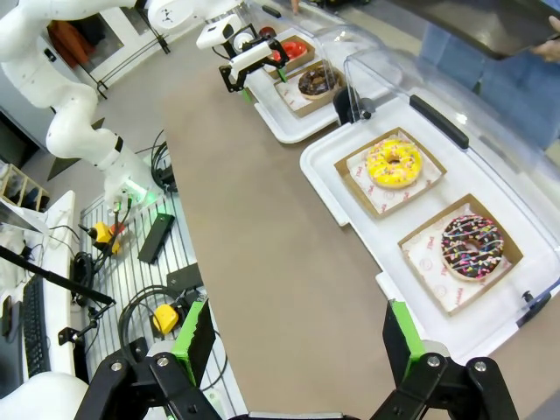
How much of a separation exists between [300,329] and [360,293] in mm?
103

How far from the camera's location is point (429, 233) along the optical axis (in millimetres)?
441

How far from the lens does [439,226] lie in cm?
43.2

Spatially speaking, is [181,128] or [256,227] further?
[181,128]

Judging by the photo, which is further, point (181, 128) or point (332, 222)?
point (181, 128)

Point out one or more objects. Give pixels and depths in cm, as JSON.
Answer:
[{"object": "counter", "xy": [263, 263], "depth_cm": 52.4}]

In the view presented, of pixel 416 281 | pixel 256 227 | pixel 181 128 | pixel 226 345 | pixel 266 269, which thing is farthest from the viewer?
pixel 181 128

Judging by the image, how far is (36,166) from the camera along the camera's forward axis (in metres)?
3.799

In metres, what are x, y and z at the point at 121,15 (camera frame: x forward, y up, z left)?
(3.170, 2.642, 2.139)

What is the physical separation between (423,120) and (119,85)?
4375 millimetres

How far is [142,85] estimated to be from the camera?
3330 mm

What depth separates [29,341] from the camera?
2.530 ft

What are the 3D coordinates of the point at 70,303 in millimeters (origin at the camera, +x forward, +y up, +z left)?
(813, -270, 671)

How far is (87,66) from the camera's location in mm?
3402

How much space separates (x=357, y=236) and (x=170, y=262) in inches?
20.37

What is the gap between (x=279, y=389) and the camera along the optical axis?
16.15 inches

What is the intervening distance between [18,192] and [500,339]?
4.331 m

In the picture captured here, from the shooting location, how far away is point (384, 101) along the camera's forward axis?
58.0cm
